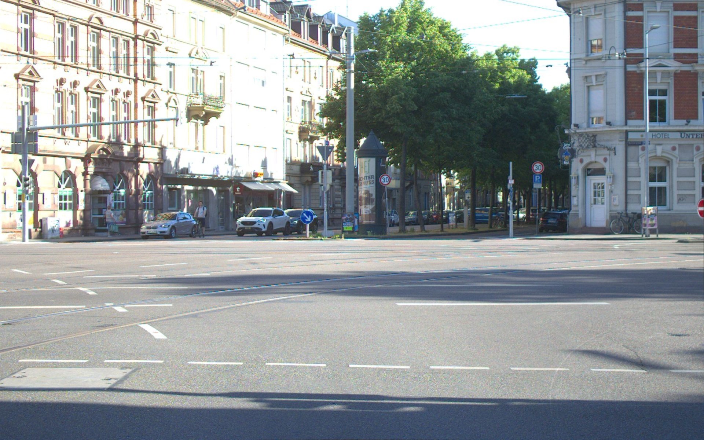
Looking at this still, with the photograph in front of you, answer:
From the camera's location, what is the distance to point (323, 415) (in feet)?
27.8

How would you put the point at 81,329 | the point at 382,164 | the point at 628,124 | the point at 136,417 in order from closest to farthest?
the point at 136,417
the point at 81,329
the point at 628,124
the point at 382,164

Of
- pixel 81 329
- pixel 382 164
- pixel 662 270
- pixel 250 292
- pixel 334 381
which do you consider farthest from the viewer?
pixel 382 164

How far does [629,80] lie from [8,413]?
2048 inches

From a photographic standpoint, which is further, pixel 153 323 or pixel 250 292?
pixel 250 292

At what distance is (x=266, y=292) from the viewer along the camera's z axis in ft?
61.4

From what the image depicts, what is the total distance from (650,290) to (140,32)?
56587mm

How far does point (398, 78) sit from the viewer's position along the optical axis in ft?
217

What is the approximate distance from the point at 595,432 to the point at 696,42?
171ft

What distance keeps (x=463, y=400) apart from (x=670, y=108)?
56682 mm

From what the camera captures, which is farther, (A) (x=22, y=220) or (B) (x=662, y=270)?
(A) (x=22, y=220)

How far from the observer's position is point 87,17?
66476mm

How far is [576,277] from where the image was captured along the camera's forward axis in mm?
22465

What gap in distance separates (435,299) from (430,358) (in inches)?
249

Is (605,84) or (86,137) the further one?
(86,137)

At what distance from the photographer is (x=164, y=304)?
54.7 feet

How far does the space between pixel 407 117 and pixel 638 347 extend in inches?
2173

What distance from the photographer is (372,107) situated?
7078 centimetres

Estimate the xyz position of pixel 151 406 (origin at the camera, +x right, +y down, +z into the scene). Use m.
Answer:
(-1.39, 1.33, 8.77)

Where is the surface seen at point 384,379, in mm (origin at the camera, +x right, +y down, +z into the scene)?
(277, 1312, 10136)

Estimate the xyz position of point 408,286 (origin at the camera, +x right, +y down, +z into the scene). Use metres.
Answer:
(0.94, 1.13, 20.16)

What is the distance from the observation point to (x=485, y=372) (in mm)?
10759

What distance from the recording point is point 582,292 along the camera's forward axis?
62.8ft
